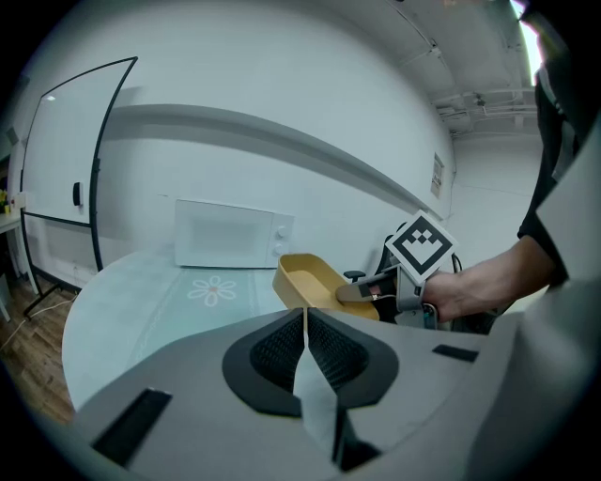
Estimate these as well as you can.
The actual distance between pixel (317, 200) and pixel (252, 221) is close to 0.619 m.
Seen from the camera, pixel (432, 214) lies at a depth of 1.622 m.
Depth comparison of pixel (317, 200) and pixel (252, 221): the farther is pixel (317, 200).
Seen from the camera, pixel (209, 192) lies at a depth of 0.734 m.
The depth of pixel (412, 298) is 0.131 m.
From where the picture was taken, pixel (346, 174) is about 1.037 m away.
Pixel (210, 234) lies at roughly 0.455 m from the camera.
